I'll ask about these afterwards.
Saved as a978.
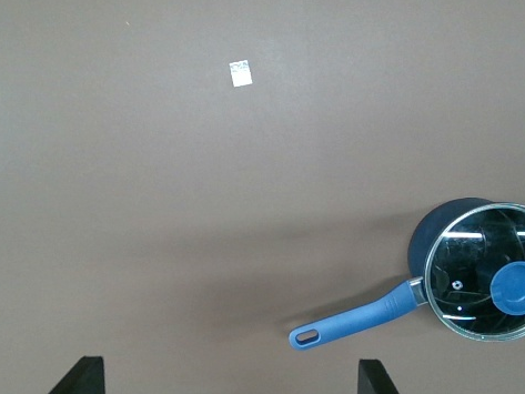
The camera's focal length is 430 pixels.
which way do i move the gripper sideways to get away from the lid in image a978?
left
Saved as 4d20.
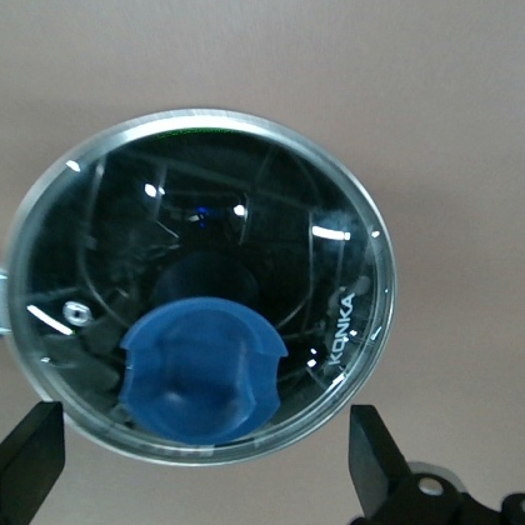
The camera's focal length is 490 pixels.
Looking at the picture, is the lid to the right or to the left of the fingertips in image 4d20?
left
